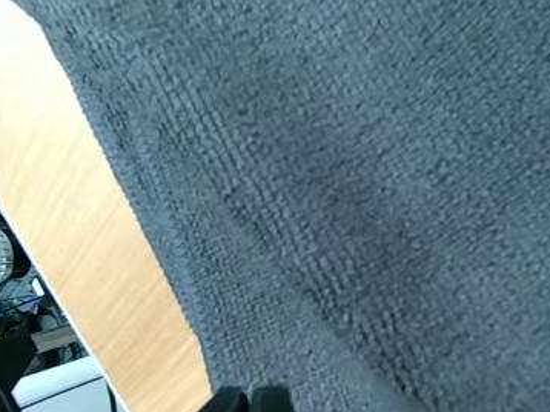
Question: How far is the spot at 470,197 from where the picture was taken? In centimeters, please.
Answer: Roughly 11.1 centimeters from the viewpoint.

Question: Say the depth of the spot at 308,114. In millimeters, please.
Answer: Somewhere near 126 millimeters.

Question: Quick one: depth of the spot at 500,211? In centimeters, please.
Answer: I'd estimate 10.8 centimeters.

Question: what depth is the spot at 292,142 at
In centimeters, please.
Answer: It's about 12.6 centimeters away.

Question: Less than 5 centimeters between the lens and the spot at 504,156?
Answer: No.

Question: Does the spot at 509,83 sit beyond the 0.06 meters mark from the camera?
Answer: Yes.

